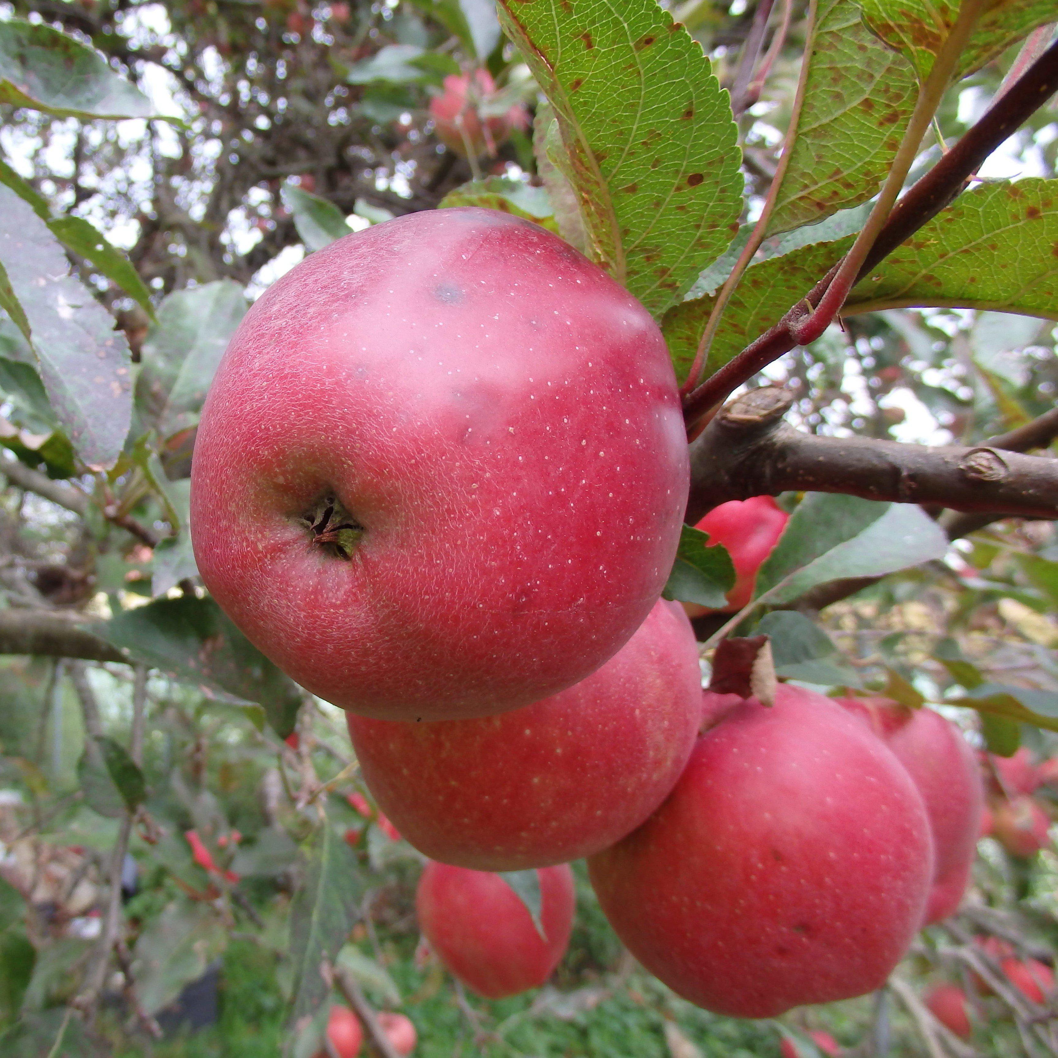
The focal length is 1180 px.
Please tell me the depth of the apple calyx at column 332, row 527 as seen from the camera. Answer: 0.177 m
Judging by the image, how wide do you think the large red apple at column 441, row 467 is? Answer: 0.073 m
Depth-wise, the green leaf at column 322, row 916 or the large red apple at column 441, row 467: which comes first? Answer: the large red apple
